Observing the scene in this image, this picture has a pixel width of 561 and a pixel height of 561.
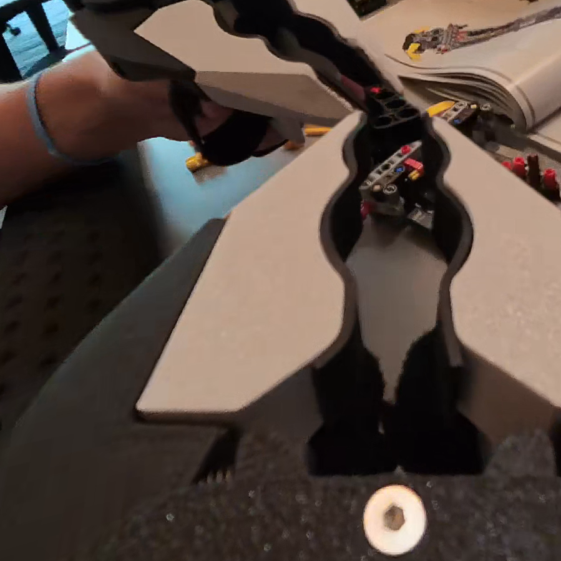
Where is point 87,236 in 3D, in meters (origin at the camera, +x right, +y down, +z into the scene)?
(-0.112, -0.032, 0.349)

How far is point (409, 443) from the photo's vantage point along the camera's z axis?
199 mm

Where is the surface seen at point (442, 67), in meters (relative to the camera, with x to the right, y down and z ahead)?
(0.111, -0.147, 0.314)

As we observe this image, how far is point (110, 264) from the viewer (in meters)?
0.320

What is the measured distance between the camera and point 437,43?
14.55 inches

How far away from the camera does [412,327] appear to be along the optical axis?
0.227m

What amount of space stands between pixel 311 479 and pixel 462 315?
31 millimetres

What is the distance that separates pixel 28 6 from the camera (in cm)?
107.9

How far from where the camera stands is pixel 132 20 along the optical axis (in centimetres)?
19.4

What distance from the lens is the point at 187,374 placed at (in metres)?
0.077

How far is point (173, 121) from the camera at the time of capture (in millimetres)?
293

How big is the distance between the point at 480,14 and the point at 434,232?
14.53 inches

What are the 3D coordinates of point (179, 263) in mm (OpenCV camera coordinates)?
(-16, -4, 94)

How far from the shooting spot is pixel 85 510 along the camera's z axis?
0.067 meters
